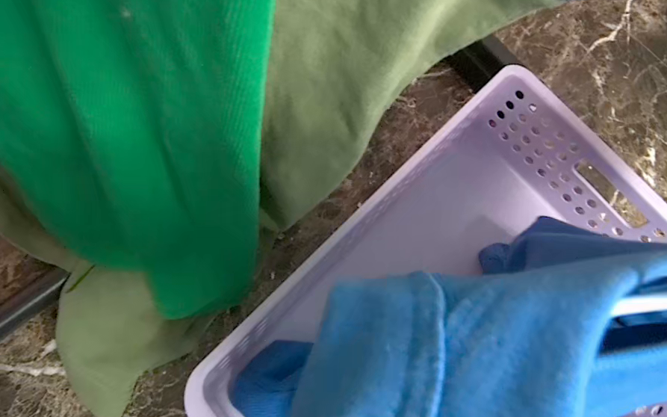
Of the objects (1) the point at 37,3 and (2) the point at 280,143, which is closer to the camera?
(1) the point at 37,3

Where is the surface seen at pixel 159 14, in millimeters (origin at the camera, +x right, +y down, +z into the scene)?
(-53, -56, 150)

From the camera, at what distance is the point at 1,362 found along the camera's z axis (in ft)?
1.126

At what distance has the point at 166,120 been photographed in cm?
20.4

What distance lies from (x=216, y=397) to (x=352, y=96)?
19.4 centimetres

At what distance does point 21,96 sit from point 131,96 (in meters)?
0.061

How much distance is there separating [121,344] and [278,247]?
0.125 m

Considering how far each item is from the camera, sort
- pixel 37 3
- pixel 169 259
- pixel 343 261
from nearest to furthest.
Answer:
pixel 37 3 < pixel 169 259 < pixel 343 261

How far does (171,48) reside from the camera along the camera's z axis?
161 mm

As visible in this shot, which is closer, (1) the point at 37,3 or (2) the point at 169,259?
(1) the point at 37,3

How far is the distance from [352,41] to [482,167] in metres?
0.261

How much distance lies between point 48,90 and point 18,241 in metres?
0.167

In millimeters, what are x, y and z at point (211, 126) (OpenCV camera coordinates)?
(-45, -30, 189)

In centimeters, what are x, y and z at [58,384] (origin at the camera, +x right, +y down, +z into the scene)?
(-17.8, 10.5, 34.5)

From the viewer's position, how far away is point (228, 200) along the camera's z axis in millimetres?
236

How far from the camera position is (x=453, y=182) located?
0.446 metres

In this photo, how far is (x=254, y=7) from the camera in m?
0.134

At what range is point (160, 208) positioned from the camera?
26.2 centimetres

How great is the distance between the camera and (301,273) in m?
0.315

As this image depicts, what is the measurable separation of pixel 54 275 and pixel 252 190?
0.181 metres

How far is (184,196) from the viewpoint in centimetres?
25.6

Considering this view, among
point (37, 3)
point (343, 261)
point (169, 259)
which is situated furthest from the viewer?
point (343, 261)
